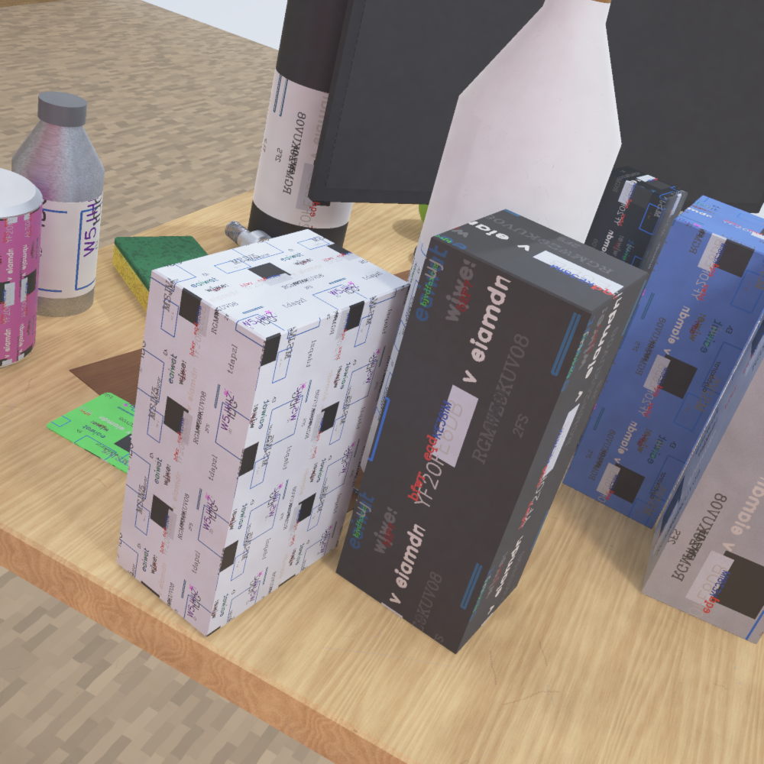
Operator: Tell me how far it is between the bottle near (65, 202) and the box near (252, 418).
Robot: Roughly 0.309 m in a straight line.
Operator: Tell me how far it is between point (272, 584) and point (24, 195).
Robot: Roughly 0.275 m in a straight line.
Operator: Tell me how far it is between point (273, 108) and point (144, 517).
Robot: Roughly 0.436 m in a straight line.
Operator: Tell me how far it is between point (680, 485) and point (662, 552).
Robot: Roughly 0.059 m in a straight line.
